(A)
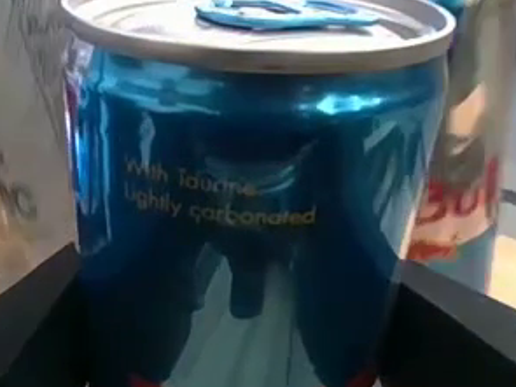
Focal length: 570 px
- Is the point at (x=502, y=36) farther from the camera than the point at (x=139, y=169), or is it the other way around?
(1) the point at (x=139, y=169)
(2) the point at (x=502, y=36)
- 2
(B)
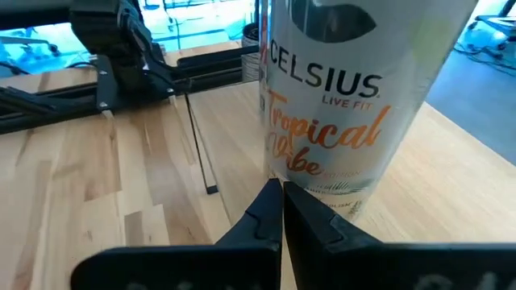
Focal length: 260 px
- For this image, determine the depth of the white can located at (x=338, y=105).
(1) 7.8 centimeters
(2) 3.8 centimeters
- 1
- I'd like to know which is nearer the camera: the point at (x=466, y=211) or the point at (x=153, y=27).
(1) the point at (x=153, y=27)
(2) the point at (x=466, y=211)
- 2
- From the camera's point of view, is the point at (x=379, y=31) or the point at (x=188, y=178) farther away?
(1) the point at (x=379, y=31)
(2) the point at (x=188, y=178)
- 2
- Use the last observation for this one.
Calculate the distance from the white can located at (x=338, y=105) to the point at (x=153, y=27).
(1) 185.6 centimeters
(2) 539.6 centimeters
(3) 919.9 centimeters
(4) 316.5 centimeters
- 4
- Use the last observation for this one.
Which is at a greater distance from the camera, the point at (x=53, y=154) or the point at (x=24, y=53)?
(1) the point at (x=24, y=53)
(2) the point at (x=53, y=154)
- 1
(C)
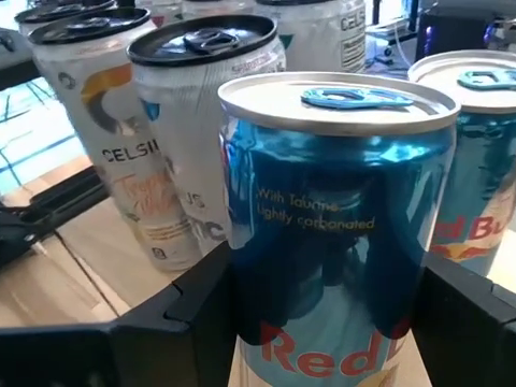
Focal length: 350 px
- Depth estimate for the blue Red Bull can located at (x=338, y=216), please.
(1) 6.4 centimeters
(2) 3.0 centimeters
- 1
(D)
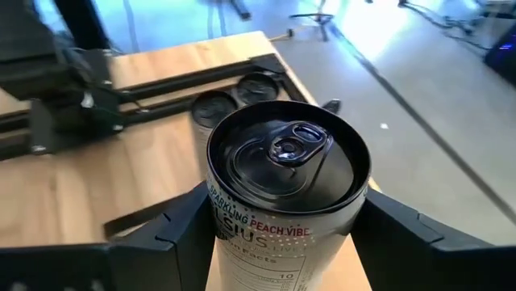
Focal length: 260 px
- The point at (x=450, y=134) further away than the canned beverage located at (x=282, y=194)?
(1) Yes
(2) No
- 1
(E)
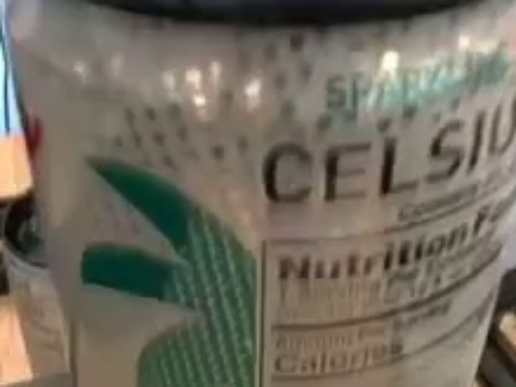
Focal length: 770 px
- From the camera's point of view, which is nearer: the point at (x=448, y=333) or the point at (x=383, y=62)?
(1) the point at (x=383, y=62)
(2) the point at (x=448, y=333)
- 1
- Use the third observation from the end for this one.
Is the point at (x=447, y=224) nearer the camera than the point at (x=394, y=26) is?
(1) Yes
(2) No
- 1
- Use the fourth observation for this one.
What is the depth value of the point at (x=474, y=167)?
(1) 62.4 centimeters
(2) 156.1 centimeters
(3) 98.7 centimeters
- 2
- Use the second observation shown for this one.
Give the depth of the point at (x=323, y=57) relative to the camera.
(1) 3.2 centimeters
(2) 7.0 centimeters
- 2
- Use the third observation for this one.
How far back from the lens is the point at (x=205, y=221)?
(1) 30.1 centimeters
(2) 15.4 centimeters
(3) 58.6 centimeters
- 2
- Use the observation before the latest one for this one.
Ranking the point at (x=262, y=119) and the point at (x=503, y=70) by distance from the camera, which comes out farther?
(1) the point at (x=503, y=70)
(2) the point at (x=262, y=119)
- 1
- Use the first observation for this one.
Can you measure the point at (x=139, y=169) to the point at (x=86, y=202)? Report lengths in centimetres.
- 1.4 centimeters
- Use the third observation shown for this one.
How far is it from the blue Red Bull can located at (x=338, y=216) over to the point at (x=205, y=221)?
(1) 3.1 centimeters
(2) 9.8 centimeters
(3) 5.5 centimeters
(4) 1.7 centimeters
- 2
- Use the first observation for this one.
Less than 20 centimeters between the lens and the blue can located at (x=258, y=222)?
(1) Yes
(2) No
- 1
